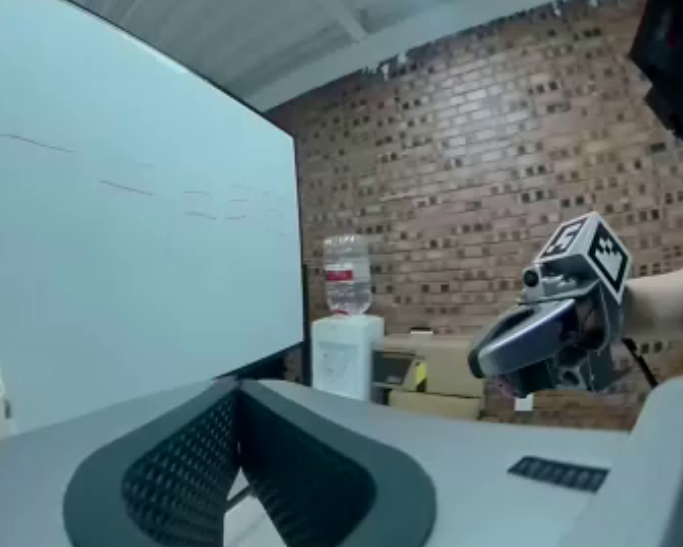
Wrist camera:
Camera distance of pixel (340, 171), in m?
2.035 m.
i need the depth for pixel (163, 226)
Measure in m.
0.575 m.
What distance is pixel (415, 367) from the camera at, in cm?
153.7 cm.
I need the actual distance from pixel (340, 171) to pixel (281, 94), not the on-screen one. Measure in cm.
91.9 cm.
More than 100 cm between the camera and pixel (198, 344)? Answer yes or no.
No.
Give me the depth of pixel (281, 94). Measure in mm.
2226 mm.
